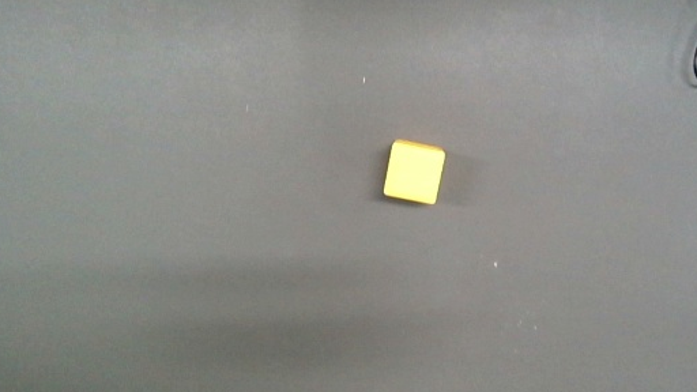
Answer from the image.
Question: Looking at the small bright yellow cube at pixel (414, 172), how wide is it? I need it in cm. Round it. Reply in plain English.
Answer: Around 5 cm across.

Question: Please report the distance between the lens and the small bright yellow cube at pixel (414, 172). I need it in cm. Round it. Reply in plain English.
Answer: 50 cm, roughly.

